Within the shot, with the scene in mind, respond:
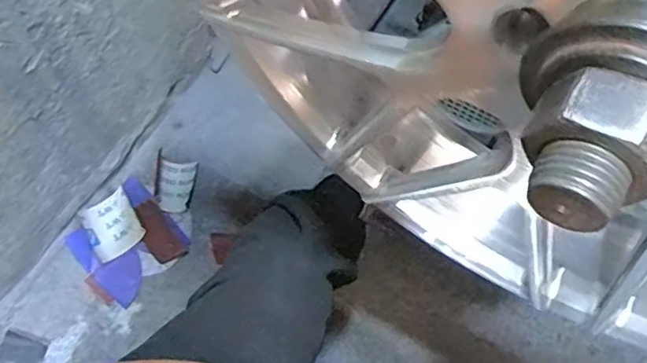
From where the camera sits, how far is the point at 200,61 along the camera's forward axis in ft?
3.289

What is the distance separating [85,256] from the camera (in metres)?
0.879

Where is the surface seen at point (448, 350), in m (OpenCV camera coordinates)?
(0.186, 0.253, 0.892)

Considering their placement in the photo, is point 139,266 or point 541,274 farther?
point 139,266

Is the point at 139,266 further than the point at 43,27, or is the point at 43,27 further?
the point at 139,266

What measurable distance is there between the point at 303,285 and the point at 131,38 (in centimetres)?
51.7

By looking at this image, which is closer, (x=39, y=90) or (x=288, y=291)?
(x=288, y=291)

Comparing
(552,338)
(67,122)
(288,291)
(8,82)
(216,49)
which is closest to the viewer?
(288,291)

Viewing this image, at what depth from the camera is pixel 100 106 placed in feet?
2.724

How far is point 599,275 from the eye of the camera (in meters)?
0.462

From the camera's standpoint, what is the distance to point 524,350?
877 mm

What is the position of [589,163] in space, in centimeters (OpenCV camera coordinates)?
(10.7, -0.7, 24.0)

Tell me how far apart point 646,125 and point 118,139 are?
0.804 m

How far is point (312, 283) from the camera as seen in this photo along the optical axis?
0.464 m

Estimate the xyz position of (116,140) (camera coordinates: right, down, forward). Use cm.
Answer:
(-31.2, -6.2, 89.9)

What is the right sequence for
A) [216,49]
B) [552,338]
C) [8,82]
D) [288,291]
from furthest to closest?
[216,49]
[552,338]
[8,82]
[288,291]

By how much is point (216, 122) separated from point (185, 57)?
0.118 metres

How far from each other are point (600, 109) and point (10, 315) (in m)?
0.846

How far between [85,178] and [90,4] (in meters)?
0.272

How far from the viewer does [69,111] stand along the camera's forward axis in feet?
2.554

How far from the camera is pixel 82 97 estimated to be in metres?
0.786

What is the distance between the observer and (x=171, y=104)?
1.003 m

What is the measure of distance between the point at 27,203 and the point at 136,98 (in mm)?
218
